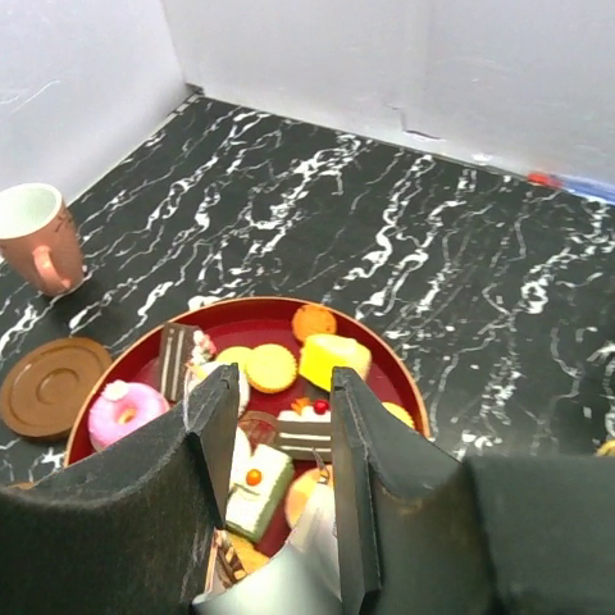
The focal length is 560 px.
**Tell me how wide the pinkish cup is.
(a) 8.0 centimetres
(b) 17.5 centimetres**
(a)

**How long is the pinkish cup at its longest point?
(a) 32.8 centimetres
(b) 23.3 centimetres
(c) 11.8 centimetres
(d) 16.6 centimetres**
(c)

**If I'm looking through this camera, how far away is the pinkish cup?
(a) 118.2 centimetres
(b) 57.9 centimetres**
(b)

